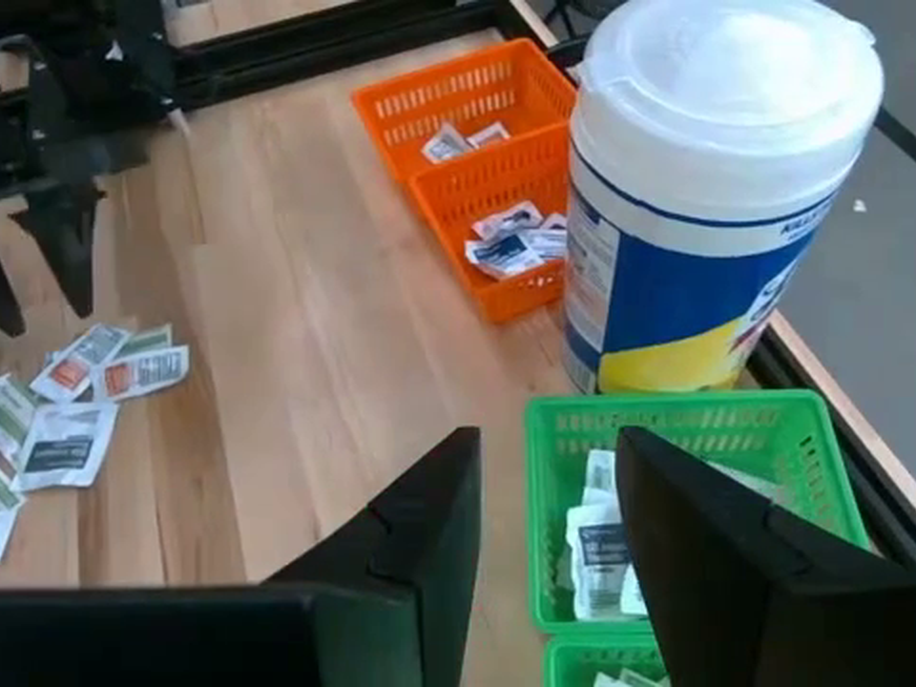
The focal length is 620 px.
Prompt: Distance, please: fingertips to the white printed packet at 63,447. (Unit: inches)
Response: 15.3 inches

Prompt: distance from fingertips to the thin packet at 518,218 in inches?
Response: 14.1 inches

Prompt: how much distance between gripper fingers and the orange bin at 510,172
(Unit: inches)
Response: 14.3 inches

